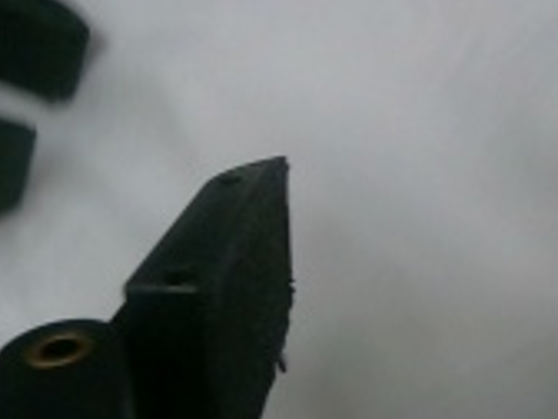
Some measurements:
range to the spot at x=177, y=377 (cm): 7.4
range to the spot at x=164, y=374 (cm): 7.4
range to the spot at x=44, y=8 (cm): 17.4
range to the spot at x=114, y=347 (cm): 6.9
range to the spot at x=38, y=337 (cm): 7.1
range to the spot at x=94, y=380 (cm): 6.5
